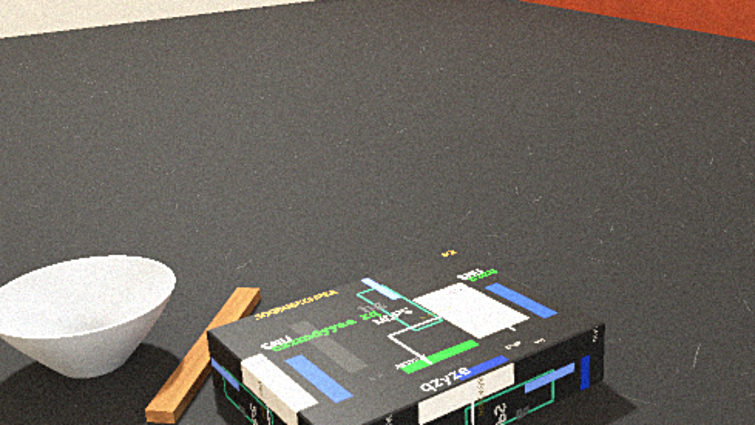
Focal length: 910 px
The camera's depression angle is 21 degrees.
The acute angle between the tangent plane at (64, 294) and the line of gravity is 37 degrees.
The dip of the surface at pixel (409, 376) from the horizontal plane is 0 degrees.
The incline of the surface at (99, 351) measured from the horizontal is 53 degrees.
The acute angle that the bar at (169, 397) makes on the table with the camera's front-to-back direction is 12 degrees.
